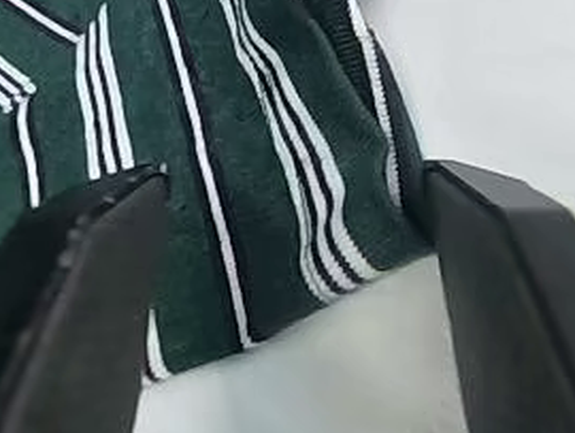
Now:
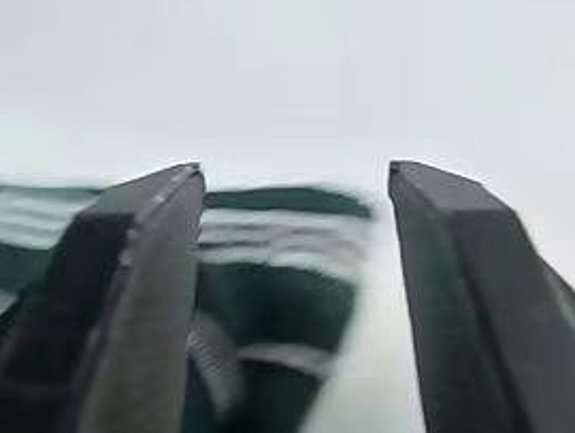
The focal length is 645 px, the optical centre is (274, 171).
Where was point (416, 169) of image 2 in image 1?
on the gripper
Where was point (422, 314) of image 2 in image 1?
on the gripper
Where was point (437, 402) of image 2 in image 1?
on the gripper
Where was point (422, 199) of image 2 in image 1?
on the gripper
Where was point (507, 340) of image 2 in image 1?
on the gripper
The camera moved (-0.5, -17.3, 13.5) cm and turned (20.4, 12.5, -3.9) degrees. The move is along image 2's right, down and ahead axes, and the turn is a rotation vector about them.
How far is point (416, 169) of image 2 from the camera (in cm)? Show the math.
In image 1: it moves with the camera, so can't triangulate
Depth by eye ~ 8.9 cm
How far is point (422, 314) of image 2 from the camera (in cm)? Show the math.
In image 1: it moves with the camera, so can't triangulate
Depth by eye ~ 7.6 cm
